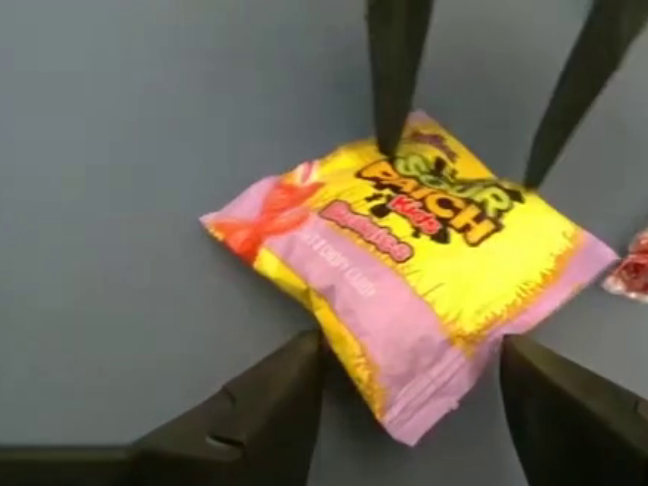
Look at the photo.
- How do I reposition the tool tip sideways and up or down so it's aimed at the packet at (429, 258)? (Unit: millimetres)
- Right by 2 mm, then up by 20 mm.
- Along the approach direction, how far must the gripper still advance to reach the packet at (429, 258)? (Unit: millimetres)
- Roughly 7 mm.
